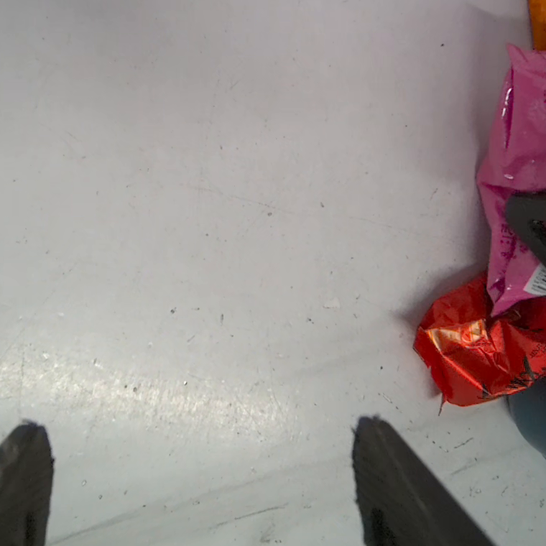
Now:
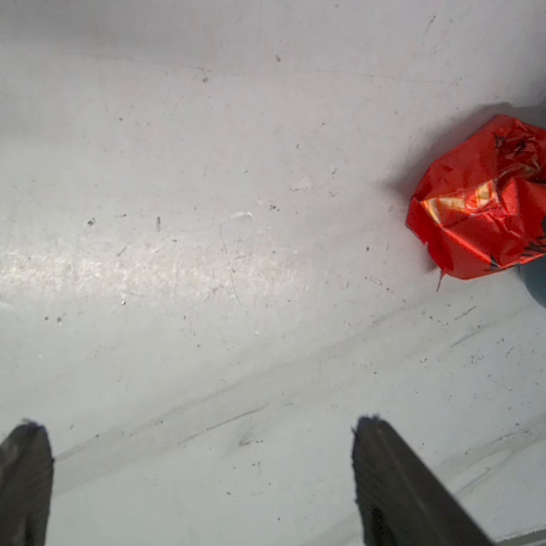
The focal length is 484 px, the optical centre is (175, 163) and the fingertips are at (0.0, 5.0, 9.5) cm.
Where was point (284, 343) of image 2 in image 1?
[308, 444]
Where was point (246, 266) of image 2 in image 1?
[283, 367]
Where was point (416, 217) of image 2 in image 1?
[421, 343]
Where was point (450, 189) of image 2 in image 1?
[449, 323]
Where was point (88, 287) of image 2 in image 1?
[161, 364]
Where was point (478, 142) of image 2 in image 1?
[471, 288]
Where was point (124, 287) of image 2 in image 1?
[188, 369]
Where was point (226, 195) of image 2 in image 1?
[274, 304]
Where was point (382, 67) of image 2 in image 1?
[397, 221]
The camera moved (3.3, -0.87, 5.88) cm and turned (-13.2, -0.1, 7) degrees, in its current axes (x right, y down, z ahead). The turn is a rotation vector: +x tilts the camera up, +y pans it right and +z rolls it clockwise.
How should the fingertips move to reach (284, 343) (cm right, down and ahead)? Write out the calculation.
In image 1: (308, 444)
Lens distortion: small, but non-square pixels can throw off triangulation
Depth ≈ 21.6 cm
Right of the camera ≈ 4.9 cm
Down from the camera ≈ 7.6 cm
From the fingertips = (right, down, depth) - fingertips = (4.9, 7.6, 21.6) - (0.0, 5.0, 9.5) = (4.9, 2.6, 12.1) cm
Between the fingers? no
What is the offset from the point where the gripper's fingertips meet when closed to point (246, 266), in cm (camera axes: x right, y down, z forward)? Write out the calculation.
In image 1: (283, 367)
Lens distortion: small
With the camera's turn undone = (283, 367) rotated by (13.2, 0.1, -7) degrees = (293, 232)
Disparity in x = 293 - 246 = 47 px
Pixels from centre = 293 - 175 = 118 px
Depth = (focal length · move right - pixels from centre · move ahead) / disparity = (484 · 3.3 - 118 · 5.88) / 47 = (1597.2 - 693.84) / 47 = 903.36 / 47 = 19.2 cm
Right of the camera ≈ 2.8 cm
Down from the camera ≈ 3.9 cm
From the fingertips = (right, down, depth) - fingertips = (2.8, 3.9, 19.2) - (0.0, 5.0, 9.5) = (2.8, -1.1, 9.7) cm
Between the fingers? no
